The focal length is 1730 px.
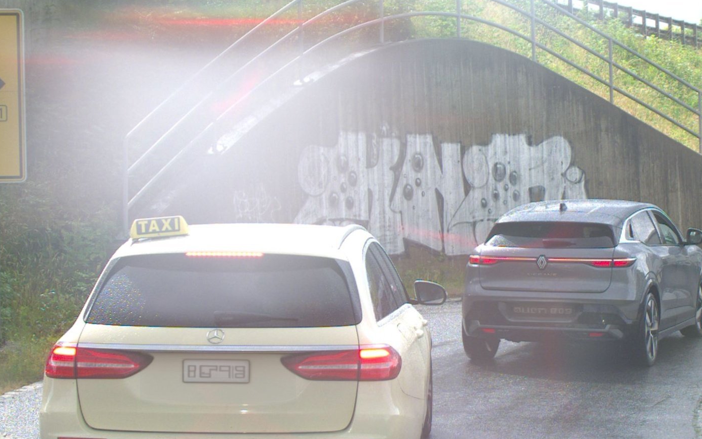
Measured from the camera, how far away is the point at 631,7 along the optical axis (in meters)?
55.1

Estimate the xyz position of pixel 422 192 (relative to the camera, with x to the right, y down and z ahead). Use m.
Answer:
(1.08, -0.40, 25.99)

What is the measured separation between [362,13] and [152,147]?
5.51 meters

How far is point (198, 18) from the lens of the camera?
85.0 ft

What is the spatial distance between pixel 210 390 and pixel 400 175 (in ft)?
59.0

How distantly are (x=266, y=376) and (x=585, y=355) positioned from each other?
8.22 metres

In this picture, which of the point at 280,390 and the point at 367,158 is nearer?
the point at 280,390

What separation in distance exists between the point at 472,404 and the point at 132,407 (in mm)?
6144

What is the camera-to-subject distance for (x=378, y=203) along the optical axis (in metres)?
25.2

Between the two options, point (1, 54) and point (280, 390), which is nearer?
point (280, 390)

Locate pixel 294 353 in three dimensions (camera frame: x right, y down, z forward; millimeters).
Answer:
(-246, 587, 7600)

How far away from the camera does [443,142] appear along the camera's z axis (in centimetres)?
2637

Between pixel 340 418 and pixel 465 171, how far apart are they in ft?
63.3

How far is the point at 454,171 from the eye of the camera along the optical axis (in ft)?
87.0

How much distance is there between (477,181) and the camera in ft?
88.3

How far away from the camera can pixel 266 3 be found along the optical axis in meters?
25.8

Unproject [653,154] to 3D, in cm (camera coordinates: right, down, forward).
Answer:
(519, -111, 2960)

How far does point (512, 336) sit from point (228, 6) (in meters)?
12.0

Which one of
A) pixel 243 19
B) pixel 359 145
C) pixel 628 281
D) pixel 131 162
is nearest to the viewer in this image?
pixel 628 281

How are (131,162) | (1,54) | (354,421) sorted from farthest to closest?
(131,162) → (1,54) → (354,421)

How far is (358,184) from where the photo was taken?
2497 centimetres

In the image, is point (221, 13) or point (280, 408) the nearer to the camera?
point (280, 408)

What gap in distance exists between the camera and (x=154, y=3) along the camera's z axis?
1085 inches
